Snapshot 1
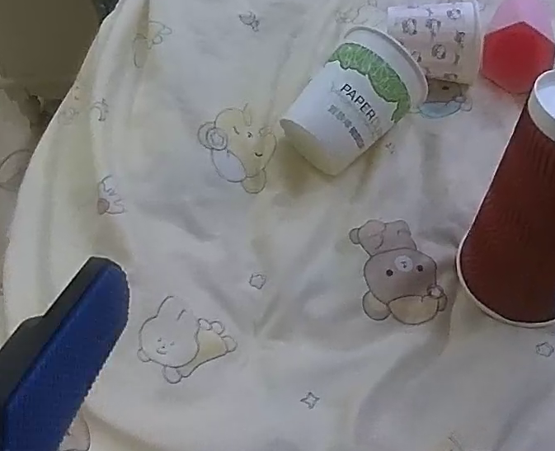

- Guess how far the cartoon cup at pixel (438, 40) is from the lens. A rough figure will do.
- In camera coordinates, the cartoon cup at pixel (438, 40) has a depth of 344mm.
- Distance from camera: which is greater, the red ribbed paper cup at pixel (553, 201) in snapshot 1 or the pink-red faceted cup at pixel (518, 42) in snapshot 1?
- Seen from the camera, of the red ribbed paper cup at pixel (553, 201) in snapshot 1 and the pink-red faceted cup at pixel (518, 42) in snapshot 1 the further one is the pink-red faceted cup.
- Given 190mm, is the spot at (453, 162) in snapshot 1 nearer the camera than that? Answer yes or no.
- No.
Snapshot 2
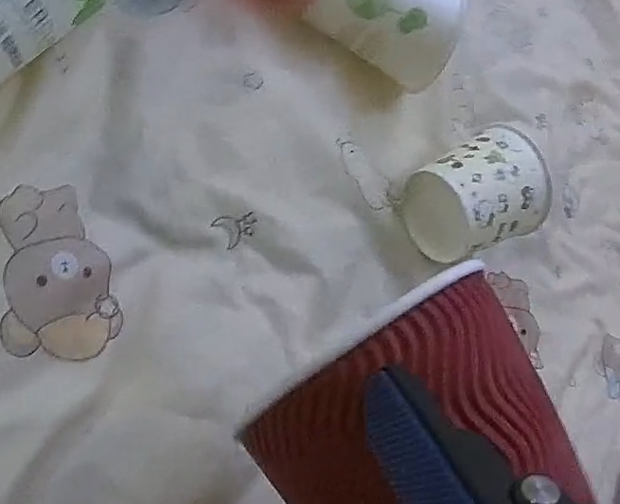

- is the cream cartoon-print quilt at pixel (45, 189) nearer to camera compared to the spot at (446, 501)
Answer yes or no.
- No.
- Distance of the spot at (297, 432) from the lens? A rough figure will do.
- Looking through the camera, the spot at (297, 432) is about 134mm away.
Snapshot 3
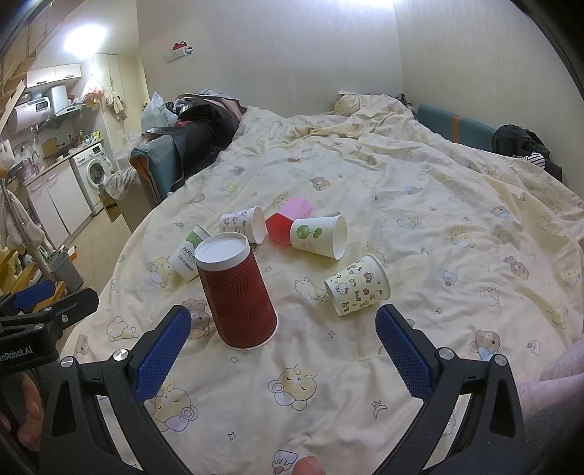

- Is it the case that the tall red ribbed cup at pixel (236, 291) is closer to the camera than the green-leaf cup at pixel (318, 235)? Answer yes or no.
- Yes.
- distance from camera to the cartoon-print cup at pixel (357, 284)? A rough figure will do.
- From where the picture was taken, the cartoon-print cup at pixel (357, 284) is about 262mm away.
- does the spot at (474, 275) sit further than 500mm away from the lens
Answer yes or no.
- No.
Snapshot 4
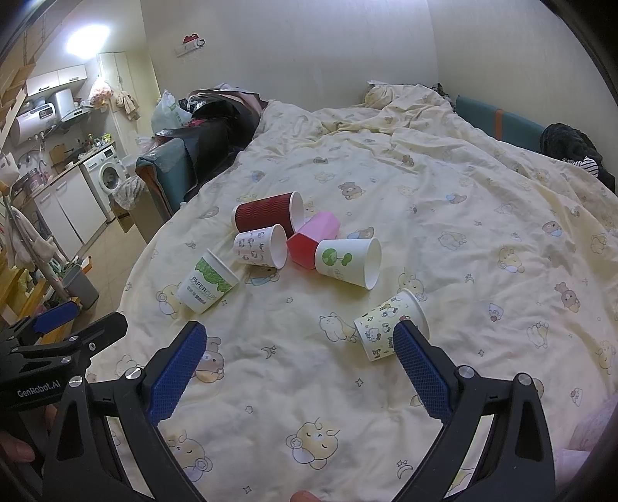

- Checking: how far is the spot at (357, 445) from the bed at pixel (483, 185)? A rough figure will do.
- The straight-line distance between the spot at (357, 445) and the bed at pixel (483, 185) is 633mm.
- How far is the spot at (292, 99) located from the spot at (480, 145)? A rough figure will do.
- The spot at (480, 145) lies at a distance from the spot at (292, 99) of about 1227mm.
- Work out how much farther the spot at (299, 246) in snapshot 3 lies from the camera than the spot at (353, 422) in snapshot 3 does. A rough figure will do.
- Relative to the camera, the spot at (299, 246) in snapshot 3 is deeper than the spot at (353, 422) in snapshot 3 by 213mm.
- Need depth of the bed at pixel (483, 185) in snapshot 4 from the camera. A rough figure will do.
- Looking through the camera, the bed at pixel (483, 185) in snapshot 4 is about 464mm away.
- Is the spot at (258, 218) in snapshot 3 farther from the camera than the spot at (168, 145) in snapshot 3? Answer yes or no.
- No.
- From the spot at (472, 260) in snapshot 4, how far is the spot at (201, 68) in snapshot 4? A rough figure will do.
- As the crow flies, the spot at (472, 260) in snapshot 4 to the spot at (201, 68) in snapshot 4 is 1843mm.
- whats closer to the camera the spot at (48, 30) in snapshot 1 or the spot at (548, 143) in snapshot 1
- Comparing how far the spot at (48, 30) in snapshot 1 and the spot at (548, 143) in snapshot 1 are from the camera, the nearer is the spot at (548, 143) in snapshot 1.
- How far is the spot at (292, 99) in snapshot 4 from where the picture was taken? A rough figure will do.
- Along the camera's viewing axis, the spot at (292, 99) in snapshot 4 is 1356mm out.
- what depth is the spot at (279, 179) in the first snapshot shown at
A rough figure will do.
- The depth of the spot at (279, 179) in the first snapshot shown is 333mm.
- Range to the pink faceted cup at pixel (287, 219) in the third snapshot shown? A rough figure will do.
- The z-distance from the camera to the pink faceted cup at pixel (287, 219) in the third snapshot shown is 390mm.
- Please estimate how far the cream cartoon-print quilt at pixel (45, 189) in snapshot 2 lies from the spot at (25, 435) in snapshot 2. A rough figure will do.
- Taking depth into account, the cream cartoon-print quilt at pixel (45, 189) in snapshot 2 and the spot at (25, 435) in snapshot 2 are 96mm apart.
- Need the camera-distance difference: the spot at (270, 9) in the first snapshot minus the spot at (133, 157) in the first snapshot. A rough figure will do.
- Seen from the camera, the spot at (270, 9) in the first snapshot lies further off than the spot at (133, 157) in the first snapshot by about 95mm.
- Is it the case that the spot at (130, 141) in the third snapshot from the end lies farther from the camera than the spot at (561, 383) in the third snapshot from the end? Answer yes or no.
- No.
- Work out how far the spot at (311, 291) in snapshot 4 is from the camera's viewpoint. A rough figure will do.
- From the lens, the spot at (311, 291) in snapshot 4 is about 342mm away.
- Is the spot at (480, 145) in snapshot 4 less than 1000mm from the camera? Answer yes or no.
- Yes.
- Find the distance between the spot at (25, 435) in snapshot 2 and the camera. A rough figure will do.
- From where the picture was taken, the spot at (25, 435) in snapshot 2 is about 176mm away.
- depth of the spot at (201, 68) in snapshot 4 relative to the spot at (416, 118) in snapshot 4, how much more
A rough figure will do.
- The camera's distance to the spot at (201, 68) in snapshot 4 is greater than its distance to the spot at (416, 118) in snapshot 4 by 238mm.
